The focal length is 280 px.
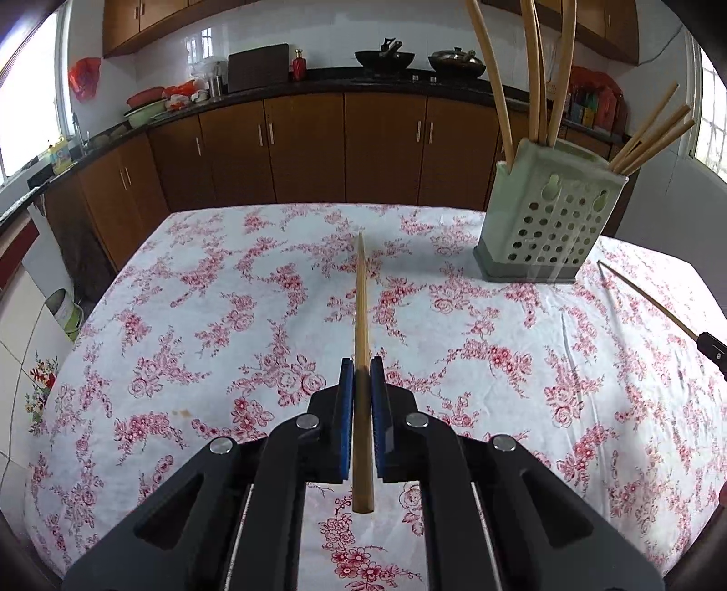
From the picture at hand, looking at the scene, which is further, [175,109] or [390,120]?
[175,109]

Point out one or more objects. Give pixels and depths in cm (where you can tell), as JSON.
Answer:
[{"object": "floral cloth", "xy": [227, 319], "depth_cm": 22.4}, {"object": "pale green perforated utensil holder", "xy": [548, 214], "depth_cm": 20.5}, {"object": "dark counter carrying woks", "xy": [385, 74], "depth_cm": 114.9}, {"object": "wooden chopstick", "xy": [361, 300]}]

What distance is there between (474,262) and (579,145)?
156.2 cm

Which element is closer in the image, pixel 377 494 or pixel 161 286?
pixel 377 494

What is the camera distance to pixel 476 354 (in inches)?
8.02

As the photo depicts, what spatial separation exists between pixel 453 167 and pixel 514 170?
49.75 inches

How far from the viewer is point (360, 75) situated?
134.1cm

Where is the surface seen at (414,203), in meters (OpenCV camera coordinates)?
(0.278, -0.495, 1.449)

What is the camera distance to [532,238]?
8.96 inches

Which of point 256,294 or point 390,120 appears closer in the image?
point 256,294

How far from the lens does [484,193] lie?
4.506 ft

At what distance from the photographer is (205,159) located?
1.233m

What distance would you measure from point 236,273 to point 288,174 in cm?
125.6

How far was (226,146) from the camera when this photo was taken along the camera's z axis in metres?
1.197

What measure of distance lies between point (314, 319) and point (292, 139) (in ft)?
4.213

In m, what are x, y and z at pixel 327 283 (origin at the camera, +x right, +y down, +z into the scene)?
(-0.033, -0.011, 0.258)

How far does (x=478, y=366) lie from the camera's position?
0.641ft

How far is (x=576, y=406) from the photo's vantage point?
163 mm
